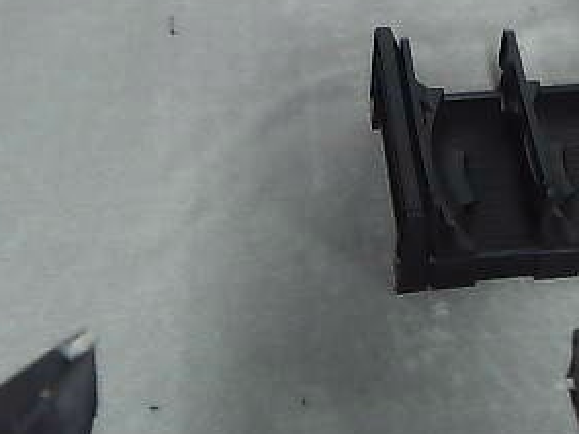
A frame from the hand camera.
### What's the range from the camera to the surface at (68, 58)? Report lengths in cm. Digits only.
58

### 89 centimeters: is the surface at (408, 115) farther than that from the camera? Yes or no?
No

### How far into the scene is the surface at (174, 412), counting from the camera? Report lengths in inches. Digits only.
18

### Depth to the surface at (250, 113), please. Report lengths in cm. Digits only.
55

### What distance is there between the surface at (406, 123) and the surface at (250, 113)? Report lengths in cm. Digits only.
13

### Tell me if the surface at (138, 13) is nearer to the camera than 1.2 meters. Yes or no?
Yes

